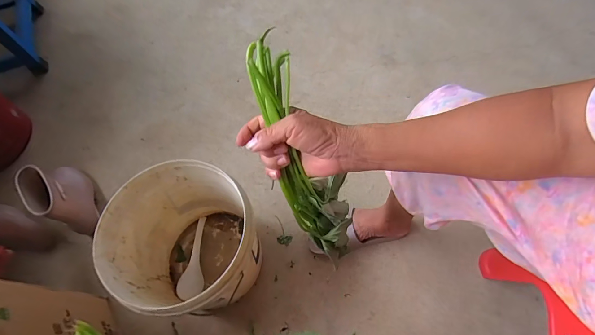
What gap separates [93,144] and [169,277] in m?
0.48

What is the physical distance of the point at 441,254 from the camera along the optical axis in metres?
0.72

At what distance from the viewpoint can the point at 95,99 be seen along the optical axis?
3.292 feet

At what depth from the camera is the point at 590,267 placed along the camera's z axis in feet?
1.14

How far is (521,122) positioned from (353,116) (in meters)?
0.64

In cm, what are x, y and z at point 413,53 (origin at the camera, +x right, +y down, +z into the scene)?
(36.7, -36.0, 100.1)

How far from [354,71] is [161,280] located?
768 mm

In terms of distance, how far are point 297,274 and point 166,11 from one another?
104.0 cm

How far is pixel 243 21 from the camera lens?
113.0 centimetres

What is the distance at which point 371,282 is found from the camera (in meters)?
0.72

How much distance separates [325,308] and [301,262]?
111mm

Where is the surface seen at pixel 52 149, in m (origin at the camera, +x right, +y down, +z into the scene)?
(-0.696, -0.050, 0.901)

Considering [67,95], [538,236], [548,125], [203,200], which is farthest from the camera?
[67,95]

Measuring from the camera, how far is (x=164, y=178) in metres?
0.61

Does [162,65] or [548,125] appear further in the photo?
[162,65]

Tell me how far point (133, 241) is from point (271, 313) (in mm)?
326

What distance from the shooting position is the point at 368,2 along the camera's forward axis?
109.1cm

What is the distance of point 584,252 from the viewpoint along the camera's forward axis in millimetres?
346

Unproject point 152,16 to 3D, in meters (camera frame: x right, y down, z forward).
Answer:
(-0.523, -0.544, 1.144)

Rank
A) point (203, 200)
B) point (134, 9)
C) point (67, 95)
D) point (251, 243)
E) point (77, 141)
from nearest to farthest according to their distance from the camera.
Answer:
1. point (251, 243)
2. point (203, 200)
3. point (77, 141)
4. point (67, 95)
5. point (134, 9)

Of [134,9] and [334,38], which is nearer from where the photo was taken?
[334,38]

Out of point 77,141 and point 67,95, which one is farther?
point 67,95

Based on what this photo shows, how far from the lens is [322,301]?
0.70 metres
